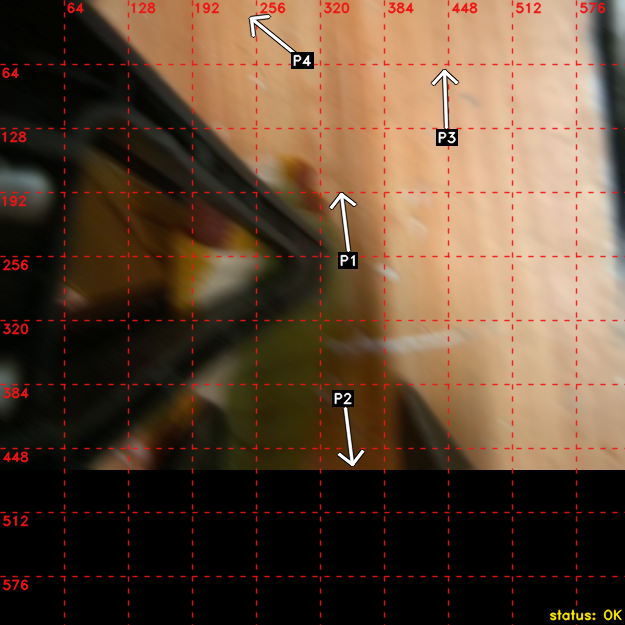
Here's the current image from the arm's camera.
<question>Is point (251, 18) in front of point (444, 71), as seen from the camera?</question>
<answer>no</answer>
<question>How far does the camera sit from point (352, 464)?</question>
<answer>The range from the camera to point (352, 464) is 0.109 m.</answer>
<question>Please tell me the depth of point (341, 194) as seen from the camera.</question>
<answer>The depth of point (341, 194) is 0.103 m.</answer>
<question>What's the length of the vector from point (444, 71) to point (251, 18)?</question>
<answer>The distance separating point (444, 71) and point (251, 18) is roughly 0.071 m.</answer>
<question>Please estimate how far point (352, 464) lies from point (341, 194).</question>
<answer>Straight-line distance, point (352, 464) to point (341, 194): 0.087 m.</answer>
